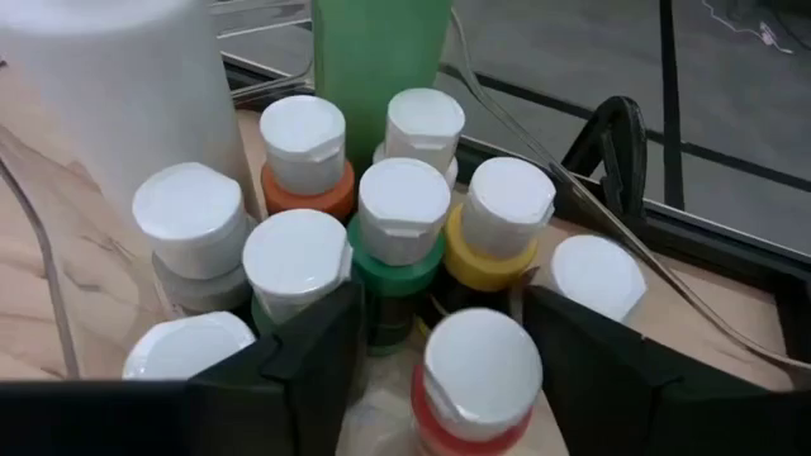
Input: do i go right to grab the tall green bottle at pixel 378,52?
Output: No.
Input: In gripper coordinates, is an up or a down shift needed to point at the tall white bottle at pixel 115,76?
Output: Up.
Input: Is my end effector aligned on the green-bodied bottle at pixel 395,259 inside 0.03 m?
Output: Yes.
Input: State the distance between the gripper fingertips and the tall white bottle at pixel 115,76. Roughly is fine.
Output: Approx. 0.10 m.
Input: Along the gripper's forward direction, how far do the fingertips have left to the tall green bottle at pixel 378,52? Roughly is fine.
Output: Approx. 0.05 m.
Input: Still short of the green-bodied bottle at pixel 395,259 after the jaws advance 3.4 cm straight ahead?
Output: No.
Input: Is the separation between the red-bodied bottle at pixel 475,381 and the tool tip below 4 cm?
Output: Yes.
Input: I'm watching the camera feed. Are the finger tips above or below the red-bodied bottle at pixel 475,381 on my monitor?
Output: Above.
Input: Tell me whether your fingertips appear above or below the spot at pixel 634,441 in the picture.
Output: Above.
